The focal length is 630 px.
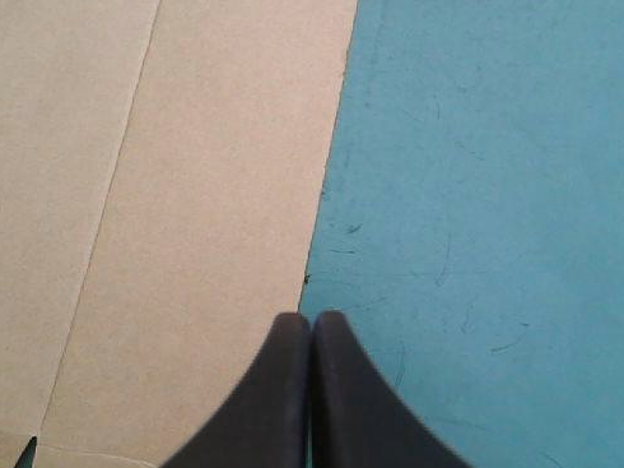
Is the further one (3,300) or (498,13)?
(498,13)

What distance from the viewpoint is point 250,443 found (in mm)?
78

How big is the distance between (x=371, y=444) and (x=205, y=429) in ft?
0.068

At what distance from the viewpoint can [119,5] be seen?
313 mm

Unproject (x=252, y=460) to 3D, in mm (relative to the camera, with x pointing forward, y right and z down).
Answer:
(74, -7, 26)

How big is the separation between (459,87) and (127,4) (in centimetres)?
17.4

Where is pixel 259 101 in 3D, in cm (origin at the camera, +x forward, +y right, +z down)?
(31.0, -2.6, -6.6)

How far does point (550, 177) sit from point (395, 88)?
88mm

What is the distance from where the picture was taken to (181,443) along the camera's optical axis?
285 millimetres

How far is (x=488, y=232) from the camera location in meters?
0.307

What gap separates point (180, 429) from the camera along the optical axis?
11.27 inches

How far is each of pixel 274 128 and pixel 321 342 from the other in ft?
0.709

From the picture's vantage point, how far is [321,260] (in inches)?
11.83

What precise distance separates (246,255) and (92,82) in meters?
0.115

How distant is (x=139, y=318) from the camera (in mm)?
292

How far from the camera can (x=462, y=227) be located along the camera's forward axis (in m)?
0.306

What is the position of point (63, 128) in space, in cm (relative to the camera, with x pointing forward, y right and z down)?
(30.2, -12.1, -5.1)

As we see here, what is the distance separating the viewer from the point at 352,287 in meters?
0.300

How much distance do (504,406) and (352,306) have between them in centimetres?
8.2

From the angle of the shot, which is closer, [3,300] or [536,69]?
[3,300]
